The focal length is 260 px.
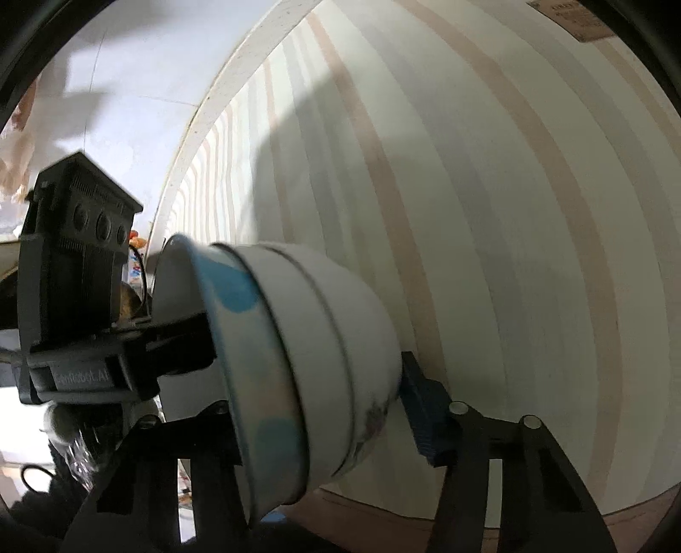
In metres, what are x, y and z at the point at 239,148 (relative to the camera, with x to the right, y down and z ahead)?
(-0.115, -0.155, 0.255)

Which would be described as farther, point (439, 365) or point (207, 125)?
point (207, 125)

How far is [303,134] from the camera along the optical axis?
0.579 feet

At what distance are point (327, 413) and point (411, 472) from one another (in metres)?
0.108

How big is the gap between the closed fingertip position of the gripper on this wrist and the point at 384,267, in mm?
50

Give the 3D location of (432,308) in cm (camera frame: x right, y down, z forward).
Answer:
(4.3, 1.1, 11.8)

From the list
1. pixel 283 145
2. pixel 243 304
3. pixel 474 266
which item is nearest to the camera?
pixel 243 304

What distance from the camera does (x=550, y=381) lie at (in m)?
0.078

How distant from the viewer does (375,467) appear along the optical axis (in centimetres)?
14.6

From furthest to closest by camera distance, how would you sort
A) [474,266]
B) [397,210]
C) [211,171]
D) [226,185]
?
[211,171], [226,185], [397,210], [474,266]

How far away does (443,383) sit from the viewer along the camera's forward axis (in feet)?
0.376

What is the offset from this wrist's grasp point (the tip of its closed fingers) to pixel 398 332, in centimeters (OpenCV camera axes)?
(2.9, -1.1, 0.3)

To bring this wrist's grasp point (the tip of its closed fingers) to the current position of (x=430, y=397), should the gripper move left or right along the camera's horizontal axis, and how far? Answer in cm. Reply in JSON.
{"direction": "right", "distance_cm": 3.0}

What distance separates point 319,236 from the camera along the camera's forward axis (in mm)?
168

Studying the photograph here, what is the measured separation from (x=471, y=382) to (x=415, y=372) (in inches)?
1.29

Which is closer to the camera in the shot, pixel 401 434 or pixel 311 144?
pixel 401 434

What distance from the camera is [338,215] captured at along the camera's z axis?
156 millimetres

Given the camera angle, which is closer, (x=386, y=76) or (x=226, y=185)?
(x=386, y=76)

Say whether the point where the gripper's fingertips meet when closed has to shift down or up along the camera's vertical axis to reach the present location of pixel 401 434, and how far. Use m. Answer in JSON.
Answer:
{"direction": "down", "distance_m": 0.053}

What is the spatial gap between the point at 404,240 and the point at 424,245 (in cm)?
1.1

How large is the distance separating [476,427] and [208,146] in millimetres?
458

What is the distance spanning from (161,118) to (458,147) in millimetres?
436

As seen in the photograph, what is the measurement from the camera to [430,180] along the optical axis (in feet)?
0.374

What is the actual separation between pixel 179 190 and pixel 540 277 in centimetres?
59.5

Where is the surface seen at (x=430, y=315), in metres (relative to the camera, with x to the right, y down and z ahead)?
(0.042, 0.015, 0.119)

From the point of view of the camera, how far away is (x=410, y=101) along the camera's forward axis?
0.378 ft

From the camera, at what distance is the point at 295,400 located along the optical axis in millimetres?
67
